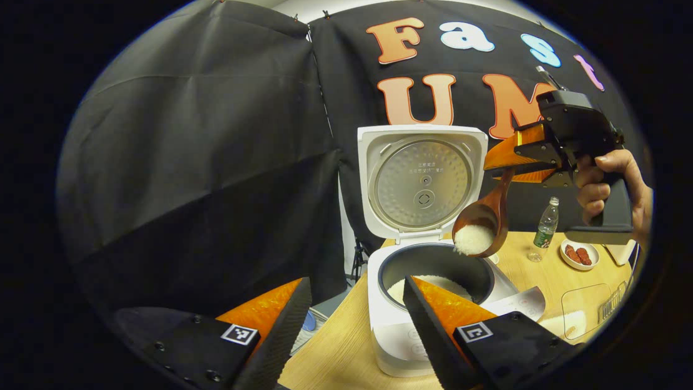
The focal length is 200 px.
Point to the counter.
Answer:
(341, 367)

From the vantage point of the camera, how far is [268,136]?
2.065 ft

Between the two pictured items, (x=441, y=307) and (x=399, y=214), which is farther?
(x=399, y=214)

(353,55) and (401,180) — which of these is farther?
(353,55)

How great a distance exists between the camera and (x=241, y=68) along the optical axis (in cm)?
49.2

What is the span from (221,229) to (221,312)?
347mm

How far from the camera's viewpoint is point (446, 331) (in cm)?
6.3

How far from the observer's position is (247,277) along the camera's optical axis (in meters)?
0.570

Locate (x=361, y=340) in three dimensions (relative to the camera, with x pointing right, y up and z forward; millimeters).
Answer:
(28, -331, 299)

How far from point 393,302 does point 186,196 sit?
52.8 cm

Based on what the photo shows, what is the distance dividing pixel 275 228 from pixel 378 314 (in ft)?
1.828

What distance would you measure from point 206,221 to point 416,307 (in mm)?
550

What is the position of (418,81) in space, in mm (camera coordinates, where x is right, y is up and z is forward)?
(303, 559, 688)

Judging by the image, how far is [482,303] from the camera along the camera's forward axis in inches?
7.50

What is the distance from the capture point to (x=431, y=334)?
7.2 centimetres

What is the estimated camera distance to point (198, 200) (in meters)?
0.419

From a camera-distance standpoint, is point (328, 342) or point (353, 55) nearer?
point (328, 342)

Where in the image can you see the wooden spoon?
(484, 220)

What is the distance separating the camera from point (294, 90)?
2.402 ft

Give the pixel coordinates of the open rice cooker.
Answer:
[409,323]

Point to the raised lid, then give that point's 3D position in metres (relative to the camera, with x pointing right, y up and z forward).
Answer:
(422, 183), at (0.145, 0.026, 0.360)
